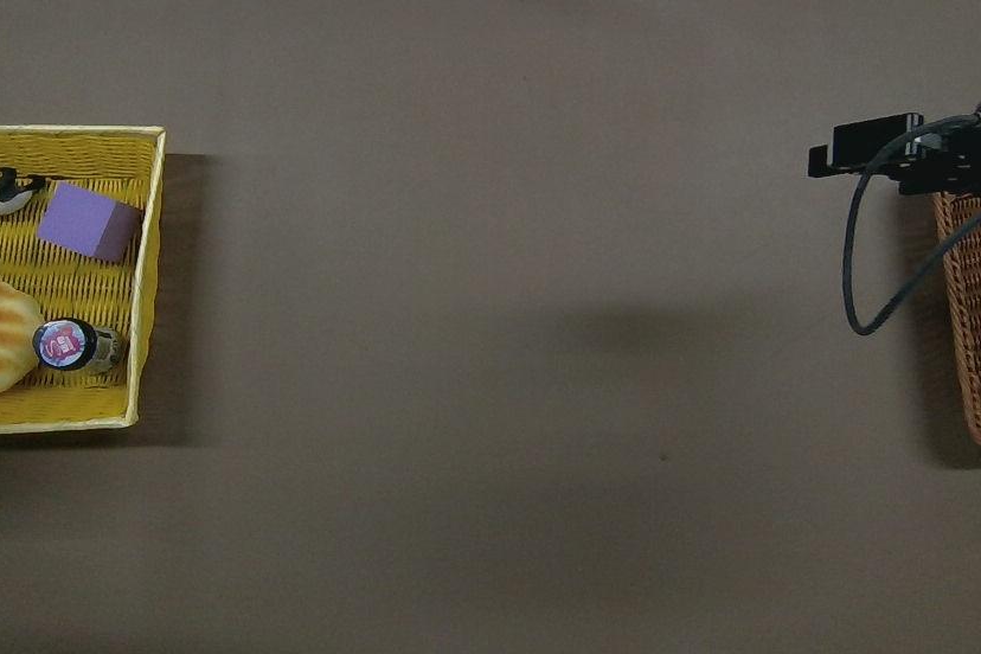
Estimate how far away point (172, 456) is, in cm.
83.4
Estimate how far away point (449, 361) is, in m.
0.858
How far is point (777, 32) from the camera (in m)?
0.919
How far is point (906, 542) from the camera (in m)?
0.845
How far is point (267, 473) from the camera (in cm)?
84.5
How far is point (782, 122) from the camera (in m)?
0.899
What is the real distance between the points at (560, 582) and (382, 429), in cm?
24.1
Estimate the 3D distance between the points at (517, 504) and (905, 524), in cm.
40.5
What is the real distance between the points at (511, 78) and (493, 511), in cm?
46.4
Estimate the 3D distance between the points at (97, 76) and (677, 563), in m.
0.814
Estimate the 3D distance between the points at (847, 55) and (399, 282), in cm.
55.7
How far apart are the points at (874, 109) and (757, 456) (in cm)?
40.0
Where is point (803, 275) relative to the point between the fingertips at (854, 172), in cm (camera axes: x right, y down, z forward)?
5.4, 9.3, 27.1
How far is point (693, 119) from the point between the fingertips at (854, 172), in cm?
30.6
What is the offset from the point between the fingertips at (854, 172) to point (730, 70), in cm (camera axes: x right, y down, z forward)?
-1.9, -13.4, 29.8
